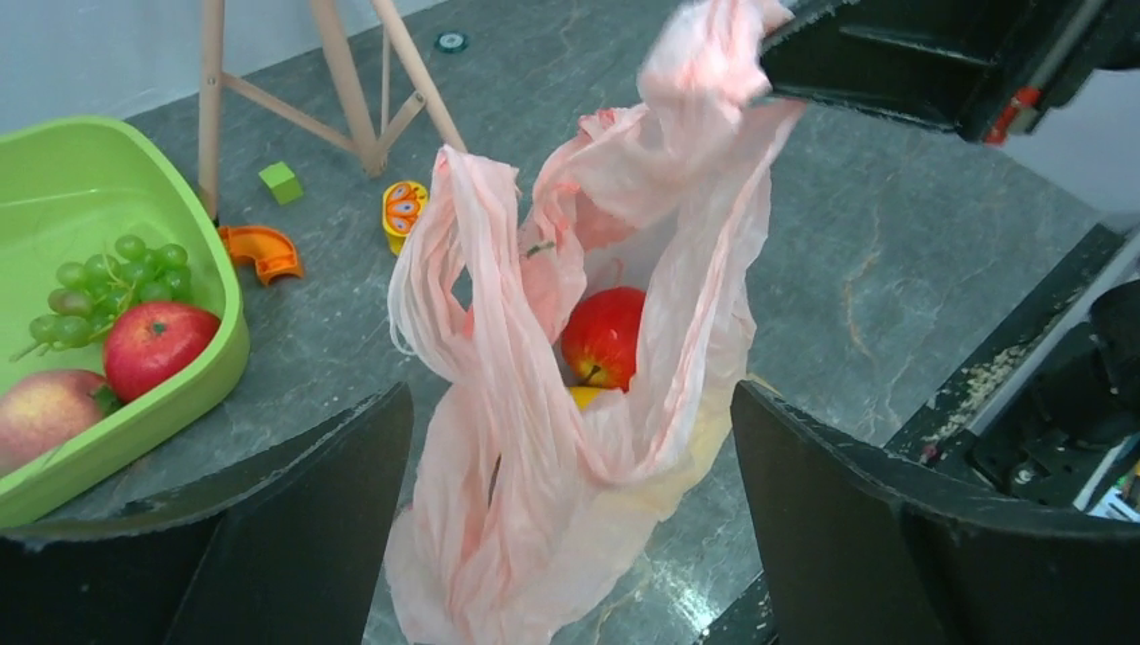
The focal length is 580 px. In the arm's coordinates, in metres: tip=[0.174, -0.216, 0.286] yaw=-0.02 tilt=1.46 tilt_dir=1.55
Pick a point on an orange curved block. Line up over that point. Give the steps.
Orange curved block: pixel (258, 247)
Spot straight below the gripper: (556, 584)
Gap right in the image ≈ -0.260 m
Gap up in the image ≈ 0.259 m
Image right, in the arm's axes = (cos(yaw), sin(yaw)) = (cos(-0.02), sin(-0.02)) = (1.000, -0.020)
Image up, in the arm's axes = (-sin(yaw), cos(yaw)) = (0.020, 1.000)
Move = gap right × image right + gap up × image up = -0.260 × (1.000, -0.020) + 0.259 × (0.020, 1.000) = (-0.255, 0.264) m
New position = tip + move = (0.174, -0.216) + (-0.255, 0.264) = (-0.081, 0.048) m
Length of the move = √((-0.255)² + 0.264²) = 0.367 m
Lined up already (within 0.02 m)? 0.367 ≥ 0.02, so no
